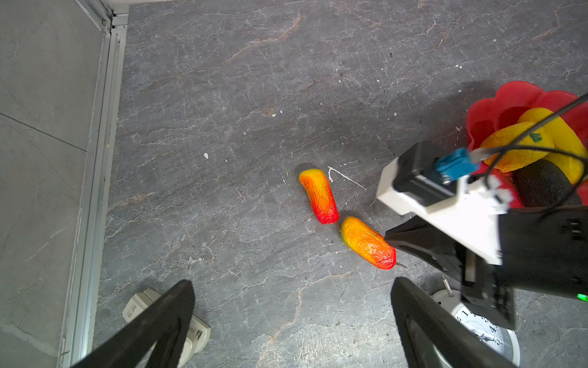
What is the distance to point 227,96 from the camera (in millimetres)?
367

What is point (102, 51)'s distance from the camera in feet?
1.323

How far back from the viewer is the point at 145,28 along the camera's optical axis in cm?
40.5

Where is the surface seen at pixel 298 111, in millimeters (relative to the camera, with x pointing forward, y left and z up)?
(362, -8, 108)

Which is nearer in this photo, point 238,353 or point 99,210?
point 238,353

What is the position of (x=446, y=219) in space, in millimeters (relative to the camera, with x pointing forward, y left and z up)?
(151, -112, -29)

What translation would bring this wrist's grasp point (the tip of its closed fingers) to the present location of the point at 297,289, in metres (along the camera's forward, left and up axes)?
(0.195, -0.006, -0.096)

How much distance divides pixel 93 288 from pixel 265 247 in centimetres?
25.0

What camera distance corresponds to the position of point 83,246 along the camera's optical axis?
31.6 centimetres

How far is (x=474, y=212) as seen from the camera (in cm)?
15.3

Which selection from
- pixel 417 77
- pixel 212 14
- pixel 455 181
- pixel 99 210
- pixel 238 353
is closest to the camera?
pixel 455 181

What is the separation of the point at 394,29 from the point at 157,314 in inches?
21.16

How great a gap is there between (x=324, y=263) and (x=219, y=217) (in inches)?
6.60

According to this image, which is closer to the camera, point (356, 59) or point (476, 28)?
point (356, 59)

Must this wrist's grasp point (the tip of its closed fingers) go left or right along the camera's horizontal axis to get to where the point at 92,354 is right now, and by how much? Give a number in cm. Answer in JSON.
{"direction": "left", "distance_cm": 5.5}

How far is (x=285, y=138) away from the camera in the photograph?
1.140 feet

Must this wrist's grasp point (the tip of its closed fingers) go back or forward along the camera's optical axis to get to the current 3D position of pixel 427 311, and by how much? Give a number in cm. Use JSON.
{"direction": "back", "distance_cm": 2.1}

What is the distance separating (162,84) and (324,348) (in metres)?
0.471

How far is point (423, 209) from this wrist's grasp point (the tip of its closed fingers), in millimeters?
124

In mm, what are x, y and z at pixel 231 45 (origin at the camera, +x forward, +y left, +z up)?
(396, 119, 236)

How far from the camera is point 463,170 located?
0.145 m

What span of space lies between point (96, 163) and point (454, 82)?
25.70 inches

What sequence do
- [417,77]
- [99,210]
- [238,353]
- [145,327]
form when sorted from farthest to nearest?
[417,77] → [99,210] → [238,353] → [145,327]

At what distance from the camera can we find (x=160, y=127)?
35.0 centimetres

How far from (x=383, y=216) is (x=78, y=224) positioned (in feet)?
1.584

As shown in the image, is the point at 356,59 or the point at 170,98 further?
the point at 356,59

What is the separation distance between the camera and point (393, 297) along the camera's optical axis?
0.096 meters
